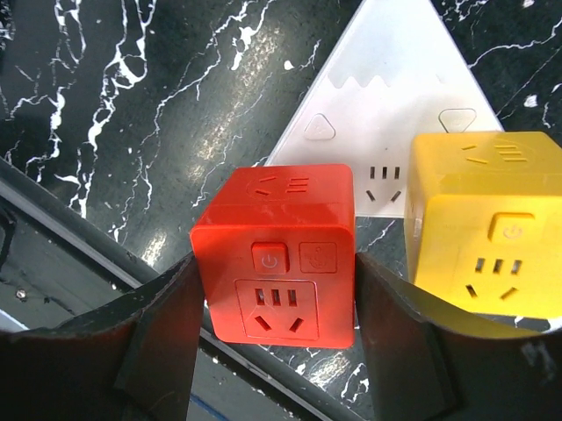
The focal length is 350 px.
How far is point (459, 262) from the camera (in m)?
0.133
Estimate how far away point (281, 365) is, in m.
0.300
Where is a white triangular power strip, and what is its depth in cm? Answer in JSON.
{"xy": [386, 97], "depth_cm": 16.1}
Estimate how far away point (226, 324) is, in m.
0.143
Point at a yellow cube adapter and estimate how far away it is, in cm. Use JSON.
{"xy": [485, 230], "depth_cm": 12.3}
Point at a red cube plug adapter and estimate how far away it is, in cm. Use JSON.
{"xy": [279, 254], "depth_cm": 12.0}
